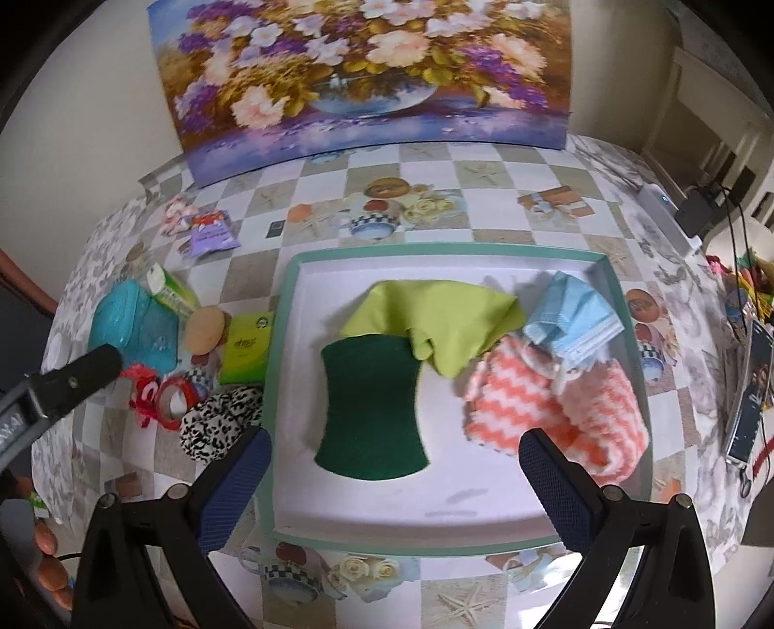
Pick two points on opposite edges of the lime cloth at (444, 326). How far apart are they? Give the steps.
Actual size ~ 11.0 cm
Opposite edges: (359, 304), (497, 340)
Apparent size = sqrt((497 - 359)**2 + (340 - 304)**2) = 143 px
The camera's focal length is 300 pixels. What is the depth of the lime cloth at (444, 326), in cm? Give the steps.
Depth = focal length * actual size / apparent size = 300 * 11.0 / 143 = 23.1 cm
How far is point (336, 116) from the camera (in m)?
0.31
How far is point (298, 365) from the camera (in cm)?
23.6
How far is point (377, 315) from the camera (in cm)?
22.3
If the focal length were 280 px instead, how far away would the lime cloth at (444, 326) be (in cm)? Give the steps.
Depth = focal length * actual size / apparent size = 280 * 11.0 / 143 = 21.5 cm
